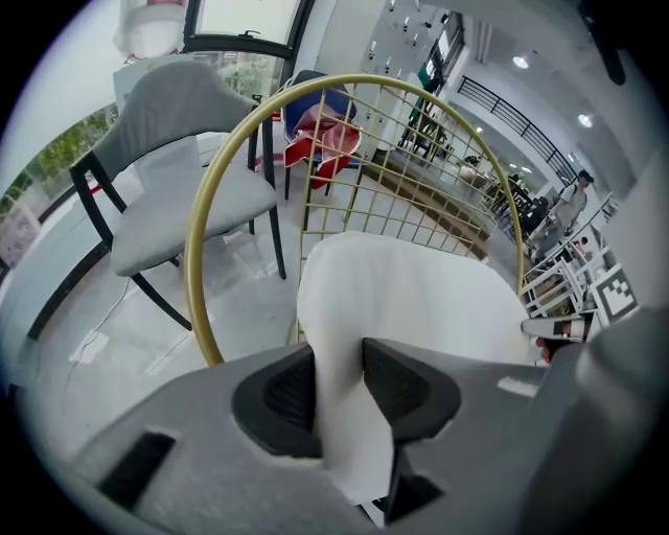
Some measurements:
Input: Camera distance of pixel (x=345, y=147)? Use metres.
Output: 0.672 m
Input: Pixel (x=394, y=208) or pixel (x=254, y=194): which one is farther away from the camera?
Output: pixel (x=394, y=208)
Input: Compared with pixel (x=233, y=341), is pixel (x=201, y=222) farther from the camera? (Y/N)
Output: N
